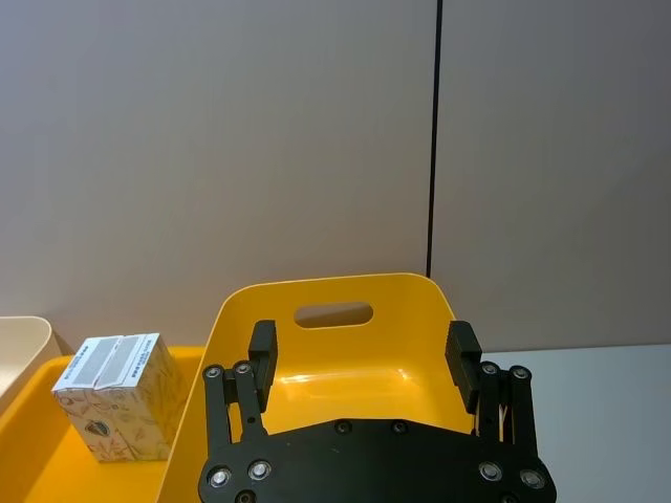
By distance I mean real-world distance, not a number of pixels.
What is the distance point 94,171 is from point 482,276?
0.376 meters

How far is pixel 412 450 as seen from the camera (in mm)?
113

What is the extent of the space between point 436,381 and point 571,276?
0.566ft

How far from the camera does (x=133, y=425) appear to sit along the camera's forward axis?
13.36 inches

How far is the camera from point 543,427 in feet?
1.235

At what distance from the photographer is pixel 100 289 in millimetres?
429

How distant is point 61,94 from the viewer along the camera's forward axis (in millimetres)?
328

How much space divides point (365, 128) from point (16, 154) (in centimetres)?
30.3

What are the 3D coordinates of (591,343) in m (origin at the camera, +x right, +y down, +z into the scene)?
(0.284, 0.102, 0.455)

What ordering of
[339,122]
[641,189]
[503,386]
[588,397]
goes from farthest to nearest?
1. [588,397]
2. [641,189]
3. [339,122]
4. [503,386]

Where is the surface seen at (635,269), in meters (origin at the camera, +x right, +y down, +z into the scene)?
(0.296, 0.018, 0.404)

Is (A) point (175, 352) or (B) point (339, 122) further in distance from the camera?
(A) point (175, 352)

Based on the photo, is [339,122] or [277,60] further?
[339,122]

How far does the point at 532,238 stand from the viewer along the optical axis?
0.389 meters

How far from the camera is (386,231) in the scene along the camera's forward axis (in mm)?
389

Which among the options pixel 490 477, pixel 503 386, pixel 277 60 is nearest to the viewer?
pixel 490 477

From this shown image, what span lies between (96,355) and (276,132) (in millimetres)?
243

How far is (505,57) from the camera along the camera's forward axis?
0.308 metres

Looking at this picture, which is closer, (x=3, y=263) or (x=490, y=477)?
(x=490, y=477)

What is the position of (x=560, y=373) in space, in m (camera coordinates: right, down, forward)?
(0.233, 0.128, 0.427)

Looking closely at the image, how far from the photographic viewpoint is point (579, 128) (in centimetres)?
33.5

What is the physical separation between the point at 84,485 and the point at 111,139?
0.301 meters

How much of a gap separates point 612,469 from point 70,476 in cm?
46.7
